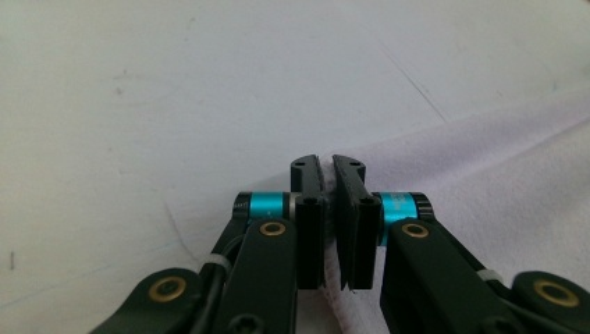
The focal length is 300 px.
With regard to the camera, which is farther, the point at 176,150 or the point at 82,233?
the point at 176,150

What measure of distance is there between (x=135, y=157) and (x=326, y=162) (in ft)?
0.231

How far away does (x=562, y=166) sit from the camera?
16.6 centimetres

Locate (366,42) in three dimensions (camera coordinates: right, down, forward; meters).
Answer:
(0.045, -0.078, 0.188)

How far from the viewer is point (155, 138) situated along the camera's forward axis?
0.118 meters

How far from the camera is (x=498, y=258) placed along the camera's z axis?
0.119 m

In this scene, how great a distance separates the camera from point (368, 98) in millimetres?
160

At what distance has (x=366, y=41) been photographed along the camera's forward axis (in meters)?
0.189

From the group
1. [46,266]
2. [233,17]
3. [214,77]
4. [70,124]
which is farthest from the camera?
[233,17]

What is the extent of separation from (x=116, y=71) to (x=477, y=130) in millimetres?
184

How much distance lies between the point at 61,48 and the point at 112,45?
0.019 m

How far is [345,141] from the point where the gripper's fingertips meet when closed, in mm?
35

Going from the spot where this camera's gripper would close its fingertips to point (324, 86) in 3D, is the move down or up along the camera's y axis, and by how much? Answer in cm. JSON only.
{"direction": "up", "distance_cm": 4.9}

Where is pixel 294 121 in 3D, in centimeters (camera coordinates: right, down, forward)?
(0.0, -2.1, 13.9)

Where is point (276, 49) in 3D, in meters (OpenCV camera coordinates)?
(-0.010, -0.064, 0.164)

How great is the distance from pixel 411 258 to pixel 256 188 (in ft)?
0.222

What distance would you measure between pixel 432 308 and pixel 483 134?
5.73 inches

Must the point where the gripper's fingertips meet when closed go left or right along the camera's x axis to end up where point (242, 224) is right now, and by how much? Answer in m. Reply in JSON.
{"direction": "left", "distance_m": 0.023}

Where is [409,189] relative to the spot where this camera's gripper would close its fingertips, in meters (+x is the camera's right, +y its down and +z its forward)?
(0.036, 0.002, 0.008)

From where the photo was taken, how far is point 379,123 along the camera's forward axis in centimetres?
15.1

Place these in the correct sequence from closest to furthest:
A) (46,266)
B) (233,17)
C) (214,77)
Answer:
(46,266)
(214,77)
(233,17)

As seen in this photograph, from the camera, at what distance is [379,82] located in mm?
169

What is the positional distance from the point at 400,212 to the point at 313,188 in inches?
0.93

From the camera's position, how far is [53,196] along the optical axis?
3.84 inches

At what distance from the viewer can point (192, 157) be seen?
0.117 metres

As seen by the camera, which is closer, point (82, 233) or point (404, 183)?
point (82, 233)

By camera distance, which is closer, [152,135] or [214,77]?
[152,135]
